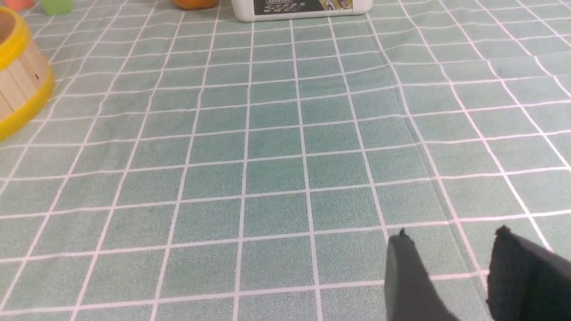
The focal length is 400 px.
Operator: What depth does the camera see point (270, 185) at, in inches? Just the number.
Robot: 11.8
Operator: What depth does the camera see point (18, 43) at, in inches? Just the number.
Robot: 14.7
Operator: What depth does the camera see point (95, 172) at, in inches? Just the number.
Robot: 13.1
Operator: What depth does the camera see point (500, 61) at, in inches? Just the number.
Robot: 15.5
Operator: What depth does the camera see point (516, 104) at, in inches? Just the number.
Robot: 13.4
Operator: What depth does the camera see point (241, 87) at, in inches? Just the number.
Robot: 16.1
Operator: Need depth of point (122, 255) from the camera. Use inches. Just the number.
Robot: 10.5
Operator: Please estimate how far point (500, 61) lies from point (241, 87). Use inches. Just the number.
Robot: 10.0
